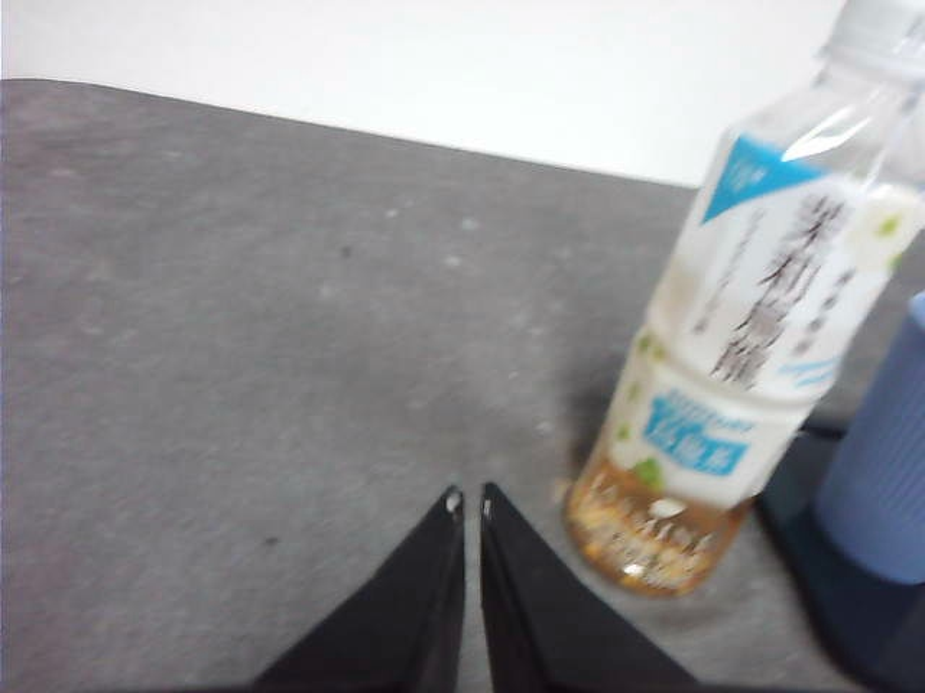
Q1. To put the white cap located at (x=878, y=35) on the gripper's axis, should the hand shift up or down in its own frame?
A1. Up

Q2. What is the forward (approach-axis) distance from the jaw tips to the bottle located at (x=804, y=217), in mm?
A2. 74 millimetres

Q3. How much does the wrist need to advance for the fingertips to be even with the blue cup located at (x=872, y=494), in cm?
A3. 13.8 centimetres

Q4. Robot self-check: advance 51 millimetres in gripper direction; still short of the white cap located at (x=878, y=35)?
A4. Yes

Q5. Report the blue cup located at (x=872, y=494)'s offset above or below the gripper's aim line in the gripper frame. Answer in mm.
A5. Down: 87 millimetres

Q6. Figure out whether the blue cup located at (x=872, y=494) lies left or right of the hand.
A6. Right

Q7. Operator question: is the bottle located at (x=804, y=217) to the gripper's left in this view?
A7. No

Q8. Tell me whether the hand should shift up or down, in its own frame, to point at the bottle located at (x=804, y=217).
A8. Up

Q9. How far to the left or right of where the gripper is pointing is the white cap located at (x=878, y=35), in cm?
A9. Right: 10.4 centimetres

